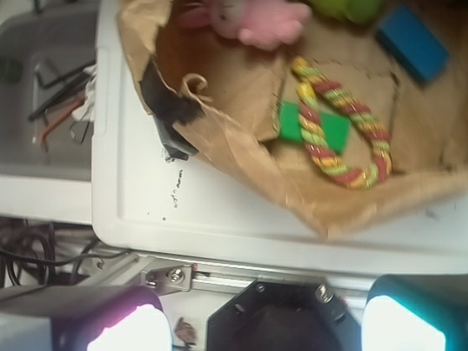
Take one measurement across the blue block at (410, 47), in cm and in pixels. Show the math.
Physical size: about 3.7 cm
Edge pixels: (397, 60), (429, 30)
Apparent size = sqrt((429 - 397)^2 + (60 - 30)^2) = 44 px
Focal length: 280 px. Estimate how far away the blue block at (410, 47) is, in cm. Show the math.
Depth = focal length * physical size / apparent size = 280 * 3.7 / 44 = 23.5 cm
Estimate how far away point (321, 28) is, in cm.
25.2
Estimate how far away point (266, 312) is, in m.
0.269
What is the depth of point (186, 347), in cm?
32.4
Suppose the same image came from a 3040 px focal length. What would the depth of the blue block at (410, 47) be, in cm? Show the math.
Depth = focal length * physical size / apparent size = 3040 * 3.7 / 44 = 255.6 cm
